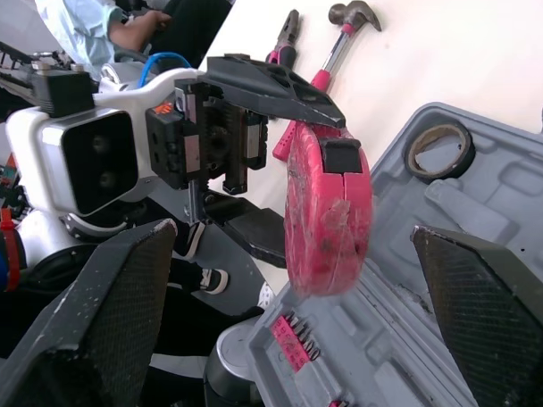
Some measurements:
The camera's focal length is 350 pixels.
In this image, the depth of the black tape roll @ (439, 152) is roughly 23 centimetres.
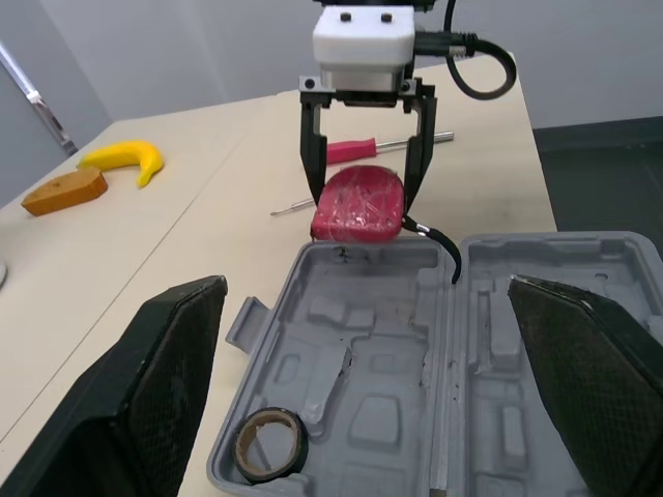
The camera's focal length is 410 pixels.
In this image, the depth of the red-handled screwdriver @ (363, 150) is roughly 48 centimetres.
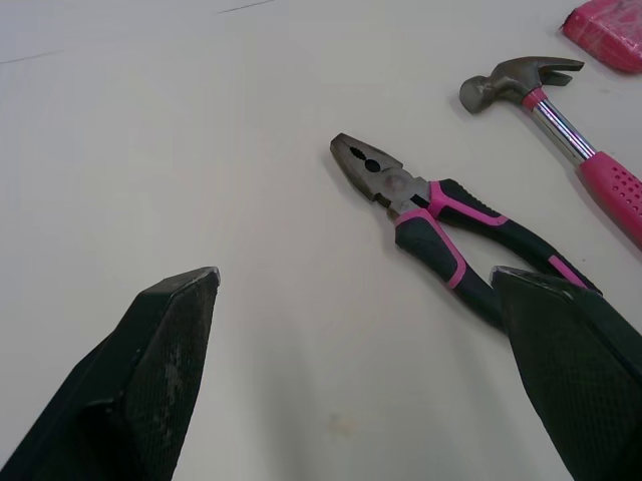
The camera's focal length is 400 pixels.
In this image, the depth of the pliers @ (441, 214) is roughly 21 centimetres.
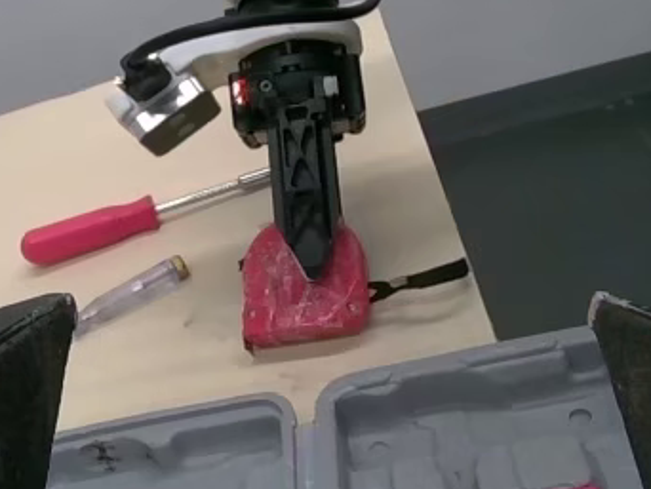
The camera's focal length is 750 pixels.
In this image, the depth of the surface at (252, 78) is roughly 33 centimetres.
